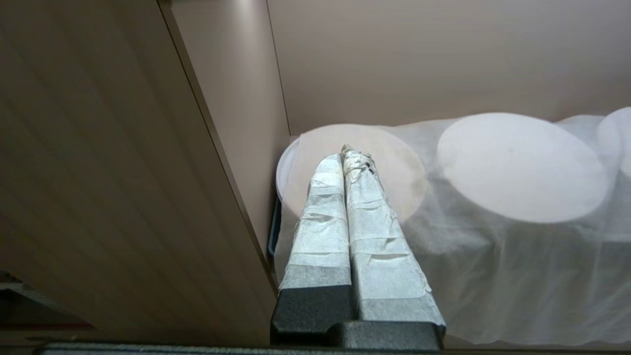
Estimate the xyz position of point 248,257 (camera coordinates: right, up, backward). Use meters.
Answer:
(-0.092, -0.104, -0.431)

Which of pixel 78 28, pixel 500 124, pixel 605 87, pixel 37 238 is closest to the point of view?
pixel 78 28

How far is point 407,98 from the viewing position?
2.144 feet

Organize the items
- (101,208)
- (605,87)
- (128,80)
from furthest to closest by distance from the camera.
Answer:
(605,87), (101,208), (128,80)

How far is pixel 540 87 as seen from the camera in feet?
2.034

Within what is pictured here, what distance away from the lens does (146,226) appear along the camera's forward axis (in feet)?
1.276

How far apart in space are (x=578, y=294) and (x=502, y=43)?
0.433m

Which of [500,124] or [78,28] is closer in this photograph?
[78,28]

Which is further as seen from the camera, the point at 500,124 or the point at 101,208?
the point at 500,124

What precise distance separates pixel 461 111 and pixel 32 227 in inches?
29.16

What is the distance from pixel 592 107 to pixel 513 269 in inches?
17.06

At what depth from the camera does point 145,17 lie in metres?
0.209

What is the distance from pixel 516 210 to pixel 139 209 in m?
0.489

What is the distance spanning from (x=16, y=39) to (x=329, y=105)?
514 millimetres

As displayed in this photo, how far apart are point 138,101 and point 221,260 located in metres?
0.256

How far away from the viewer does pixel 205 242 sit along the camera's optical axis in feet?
1.348

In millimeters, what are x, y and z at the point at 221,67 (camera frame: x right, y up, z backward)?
(-91, 108, -304)

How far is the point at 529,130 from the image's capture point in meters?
0.544

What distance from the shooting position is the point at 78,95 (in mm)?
250

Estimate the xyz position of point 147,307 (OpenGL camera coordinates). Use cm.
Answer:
(-30.8, -23.2, -57.8)

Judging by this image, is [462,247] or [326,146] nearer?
[462,247]

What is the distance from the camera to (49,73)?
23.6cm

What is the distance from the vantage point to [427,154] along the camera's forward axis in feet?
1.750
